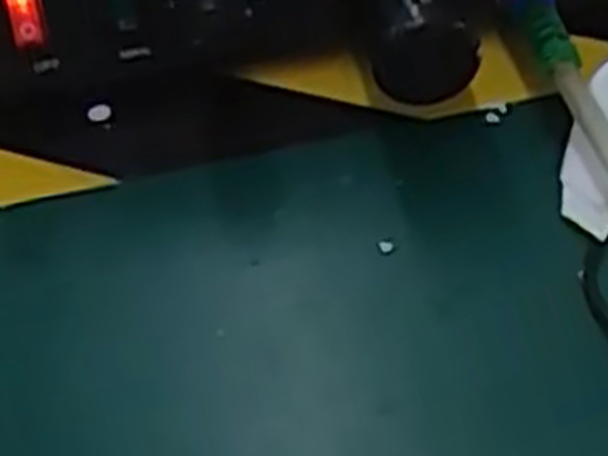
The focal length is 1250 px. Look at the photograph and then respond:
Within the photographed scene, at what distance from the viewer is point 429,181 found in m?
0.309

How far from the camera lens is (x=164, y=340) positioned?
0.941ft

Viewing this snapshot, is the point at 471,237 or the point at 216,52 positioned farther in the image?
the point at 216,52

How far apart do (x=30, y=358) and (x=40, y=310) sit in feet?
0.043

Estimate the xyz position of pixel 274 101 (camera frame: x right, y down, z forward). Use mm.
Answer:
(-8, -35, 344)

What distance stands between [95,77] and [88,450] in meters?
0.103

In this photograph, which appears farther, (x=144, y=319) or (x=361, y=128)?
(x=361, y=128)

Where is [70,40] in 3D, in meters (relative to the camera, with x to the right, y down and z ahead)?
(-0.059, -0.048, 0.321)

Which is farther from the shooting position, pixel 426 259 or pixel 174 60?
pixel 174 60

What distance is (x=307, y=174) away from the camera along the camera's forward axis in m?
0.315

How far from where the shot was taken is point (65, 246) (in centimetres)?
31.2

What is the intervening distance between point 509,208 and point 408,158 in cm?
3.1

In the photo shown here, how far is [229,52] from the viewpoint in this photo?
335 mm

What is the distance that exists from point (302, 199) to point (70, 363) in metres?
0.066

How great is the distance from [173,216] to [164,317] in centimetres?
3.0

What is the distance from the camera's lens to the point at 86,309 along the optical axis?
297 mm

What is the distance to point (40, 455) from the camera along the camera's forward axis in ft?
0.908

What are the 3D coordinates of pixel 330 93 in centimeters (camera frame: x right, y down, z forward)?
(0.7, -3.7, 33.9)

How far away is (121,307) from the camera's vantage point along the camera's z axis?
29.6cm

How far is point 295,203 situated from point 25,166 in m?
0.072

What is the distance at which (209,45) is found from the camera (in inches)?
13.04
